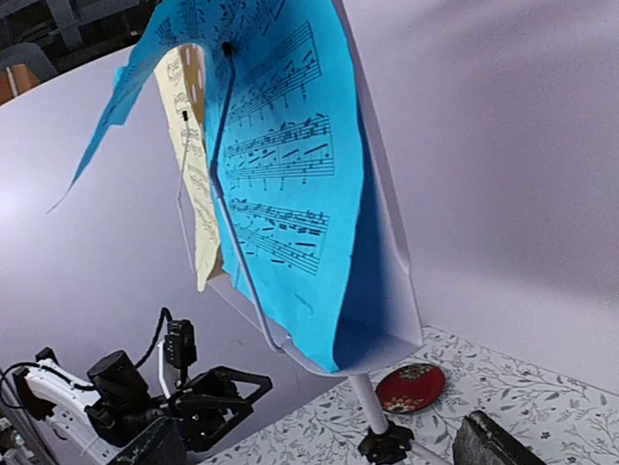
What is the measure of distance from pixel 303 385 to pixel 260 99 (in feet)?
2.909

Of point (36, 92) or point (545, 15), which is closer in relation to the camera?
point (545, 15)

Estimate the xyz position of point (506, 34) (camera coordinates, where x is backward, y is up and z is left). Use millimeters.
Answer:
(-453, 282, -279)

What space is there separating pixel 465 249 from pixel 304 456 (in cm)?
54.1

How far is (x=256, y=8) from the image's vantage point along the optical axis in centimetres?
16.0

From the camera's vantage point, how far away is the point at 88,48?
9.438 ft

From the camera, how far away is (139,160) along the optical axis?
777 millimetres

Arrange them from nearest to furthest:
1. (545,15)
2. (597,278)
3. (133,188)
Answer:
(545,15)
(597,278)
(133,188)

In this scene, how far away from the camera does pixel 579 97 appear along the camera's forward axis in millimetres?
400

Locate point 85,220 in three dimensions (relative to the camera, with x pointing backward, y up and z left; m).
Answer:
(-0.739, 0.027, 0.480)

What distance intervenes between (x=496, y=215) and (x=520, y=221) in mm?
52

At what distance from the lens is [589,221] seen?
1.513 feet

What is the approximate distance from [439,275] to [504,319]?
197 millimetres

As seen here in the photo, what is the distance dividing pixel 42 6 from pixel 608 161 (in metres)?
3.274

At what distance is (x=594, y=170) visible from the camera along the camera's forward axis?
0.424 meters

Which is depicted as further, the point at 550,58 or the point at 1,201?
the point at 1,201

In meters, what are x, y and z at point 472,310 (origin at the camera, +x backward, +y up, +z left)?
(-0.803, -0.173, -0.365)

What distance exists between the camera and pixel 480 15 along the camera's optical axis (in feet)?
1.557

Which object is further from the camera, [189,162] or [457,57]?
[457,57]

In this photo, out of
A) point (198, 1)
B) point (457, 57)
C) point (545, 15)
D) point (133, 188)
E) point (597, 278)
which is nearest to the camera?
point (198, 1)

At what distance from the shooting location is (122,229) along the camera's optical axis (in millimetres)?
772

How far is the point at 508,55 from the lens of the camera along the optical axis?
18.51 inches

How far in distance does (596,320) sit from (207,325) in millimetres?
790
